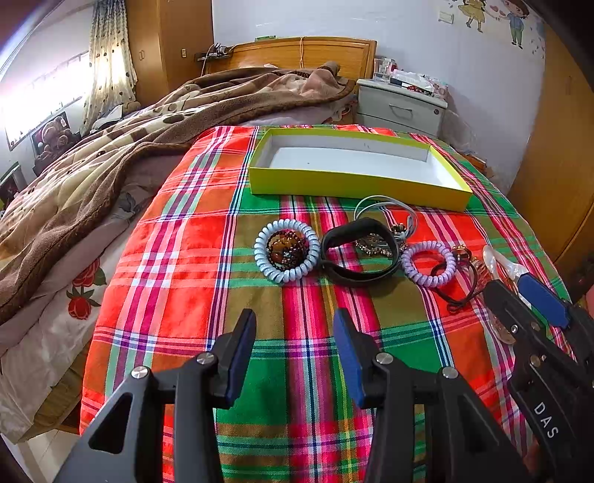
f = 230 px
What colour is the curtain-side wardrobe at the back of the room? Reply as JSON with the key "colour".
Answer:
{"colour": "brown"}
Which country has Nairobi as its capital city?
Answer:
Kenya
Need to know the nearer one: the brown blanket @ 111,156 or the plaid cloth @ 186,260.
Answer:
the plaid cloth
Need depth of point 242,317 from the camera. Report lengths in cm.
Answer:
10.9 cm
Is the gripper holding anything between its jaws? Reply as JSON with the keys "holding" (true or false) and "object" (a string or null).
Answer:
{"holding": false, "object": null}
Tell me which of point 121,286 and point 112,323 is more distant from the lens.
Answer:
point 121,286
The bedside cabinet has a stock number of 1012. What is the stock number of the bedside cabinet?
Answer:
1012
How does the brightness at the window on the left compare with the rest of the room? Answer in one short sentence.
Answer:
The window is overexposed and much brighter than the rest of the room.
